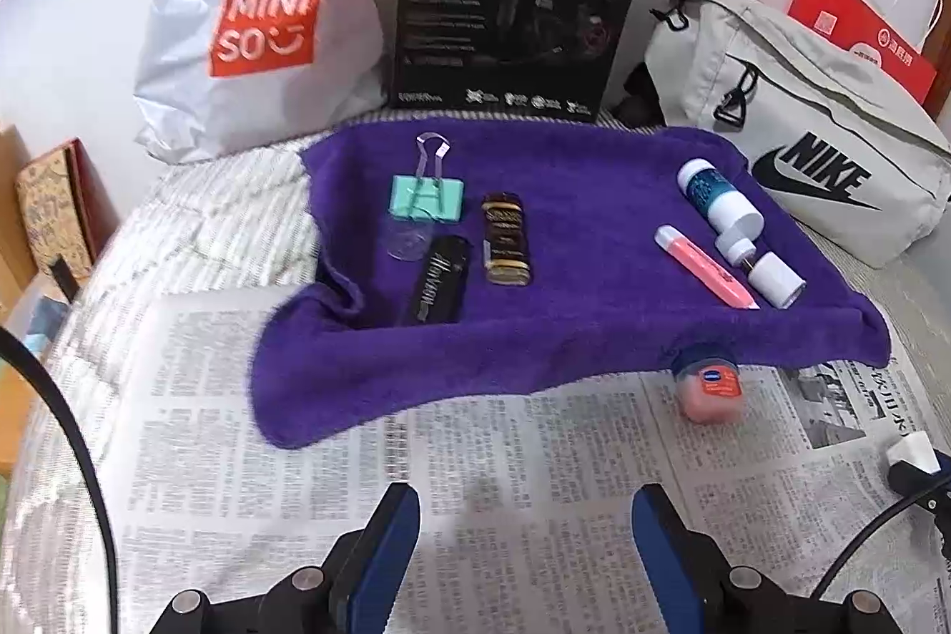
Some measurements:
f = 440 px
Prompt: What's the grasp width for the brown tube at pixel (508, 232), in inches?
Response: 1.0 inches.

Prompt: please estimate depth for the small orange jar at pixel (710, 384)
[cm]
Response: 19.5 centimeters.

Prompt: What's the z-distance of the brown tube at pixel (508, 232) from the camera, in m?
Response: 0.241 meters.

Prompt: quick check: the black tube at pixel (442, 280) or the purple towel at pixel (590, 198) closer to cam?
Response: The black tube.

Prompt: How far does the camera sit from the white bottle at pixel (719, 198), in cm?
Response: 28.4 centimeters.

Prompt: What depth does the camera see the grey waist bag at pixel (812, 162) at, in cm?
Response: 31.1 centimeters.

